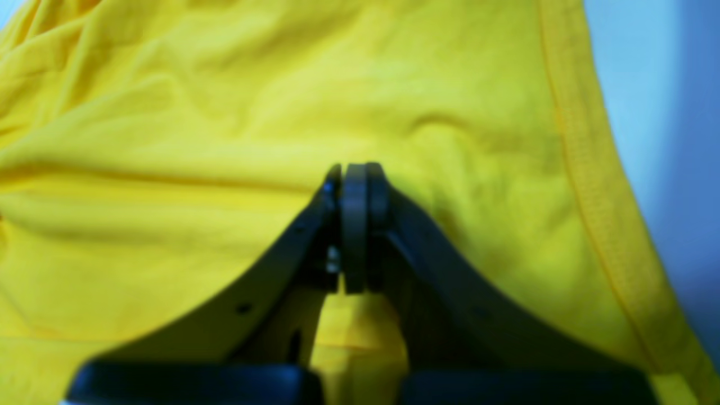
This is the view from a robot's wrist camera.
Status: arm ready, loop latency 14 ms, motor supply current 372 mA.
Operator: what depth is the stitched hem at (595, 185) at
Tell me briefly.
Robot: 123 millimetres, roughly.
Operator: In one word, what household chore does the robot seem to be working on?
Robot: Laundry
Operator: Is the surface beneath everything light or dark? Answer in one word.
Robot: Light
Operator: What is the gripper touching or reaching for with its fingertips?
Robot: Yellow fabric
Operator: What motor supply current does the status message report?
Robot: The motor supply current is 372 mA.
